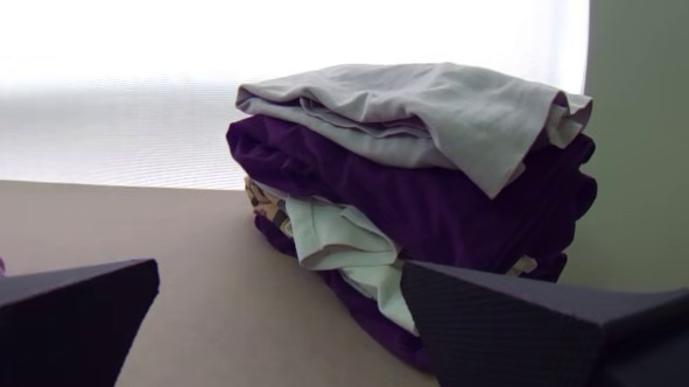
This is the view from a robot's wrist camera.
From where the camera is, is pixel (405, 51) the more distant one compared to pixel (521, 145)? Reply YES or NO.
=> YES
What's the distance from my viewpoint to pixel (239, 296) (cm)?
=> Around 32.7 cm
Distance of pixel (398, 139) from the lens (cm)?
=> Around 27.9 cm
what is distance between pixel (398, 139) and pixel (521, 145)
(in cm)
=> Around 9.0 cm
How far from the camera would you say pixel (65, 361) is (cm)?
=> Around 5.6 cm
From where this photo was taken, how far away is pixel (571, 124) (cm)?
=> Around 25.4 cm
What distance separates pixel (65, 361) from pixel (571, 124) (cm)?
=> Around 30.3 cm
